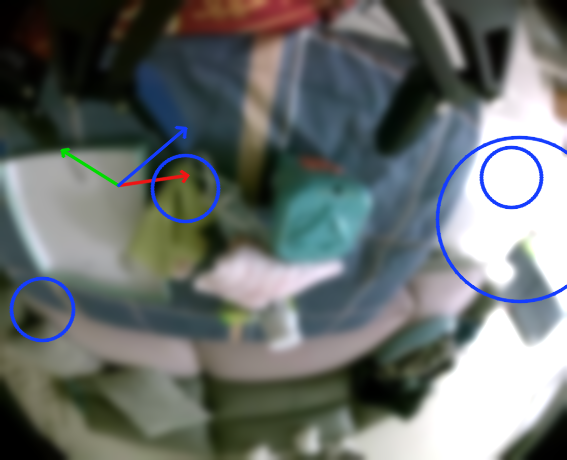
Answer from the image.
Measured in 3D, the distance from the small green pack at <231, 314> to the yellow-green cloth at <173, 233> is 20.2cm.
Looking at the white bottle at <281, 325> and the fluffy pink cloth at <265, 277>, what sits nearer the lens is the fluffy pink cloth.
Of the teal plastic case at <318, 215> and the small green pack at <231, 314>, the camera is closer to the teal plastic case.
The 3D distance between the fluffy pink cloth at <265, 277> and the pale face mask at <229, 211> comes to 6.6cm.
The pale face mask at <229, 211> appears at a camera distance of 19.2cm.
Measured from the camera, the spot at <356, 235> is 18.9cm away.
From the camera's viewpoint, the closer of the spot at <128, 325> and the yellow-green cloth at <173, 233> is the yellow-green cloth at <173, 233>.
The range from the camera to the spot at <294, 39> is 14.4cm.
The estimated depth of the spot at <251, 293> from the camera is 18.1cm.
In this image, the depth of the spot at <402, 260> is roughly 34.5cm.
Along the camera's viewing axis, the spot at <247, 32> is 13.2cm out.
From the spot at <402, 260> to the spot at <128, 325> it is 60.3cm.
